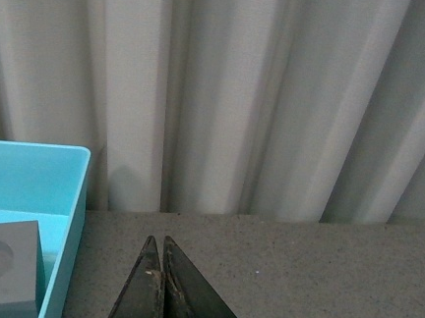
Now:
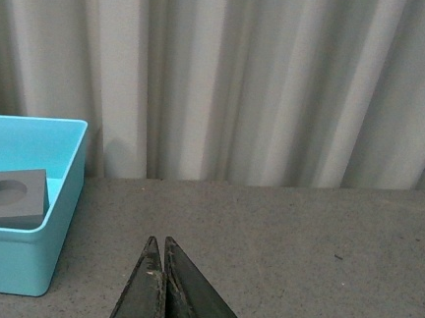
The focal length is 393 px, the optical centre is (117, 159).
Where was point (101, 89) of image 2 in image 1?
[107, 107]
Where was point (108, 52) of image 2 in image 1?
[118, 62]
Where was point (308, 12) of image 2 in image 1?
[383, 15]
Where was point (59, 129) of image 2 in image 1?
[54, 156]
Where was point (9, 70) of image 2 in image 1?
out of view
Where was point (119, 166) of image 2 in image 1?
[127, 197]
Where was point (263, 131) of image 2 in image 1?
[304, 157]
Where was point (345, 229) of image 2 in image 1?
[410, 286]
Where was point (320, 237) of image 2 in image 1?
[381, 299]
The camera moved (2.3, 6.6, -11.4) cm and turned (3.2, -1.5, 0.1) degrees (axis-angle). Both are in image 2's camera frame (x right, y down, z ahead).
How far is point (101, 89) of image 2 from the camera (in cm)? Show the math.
Same point in image 1: (107, 107)
Lens distortion: small
Without the rotation = (107, 107) rotated by (-3.2, 1.5, -0.1) degrees = (117, 129)
Disparity in y = 129 - 89 = 40 px
Pixels from centre = 129 - 159 = -30 px
Depth = (focal length · move down - pixels from centre · move ahead) / disparity = (393 · 6.6 - (-30) · (-11.4)) / 40 = (2593.8 - 342) / 40 = 2251.8 / 40 = 56.3 cm
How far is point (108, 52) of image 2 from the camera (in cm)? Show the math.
Same point in image 1: (118, 62)
Lens distortion: small
Without the rotation = (118, 62) rotated by (-3.2, 1.5, -0.1) degrees = (128, 85)
Disparity in y = 85 - 52 = 33 px
Pixels from centre = 85 - 159 = -74 px
Depth = (focal length · move down - pixels from centre · move ahead) / disparity = (393 · 6.6 - (-74) · (-11.4)) / 33 = (2593.8 - 843.6) / 33 = 1750.2 / 33 = 53.0 cm
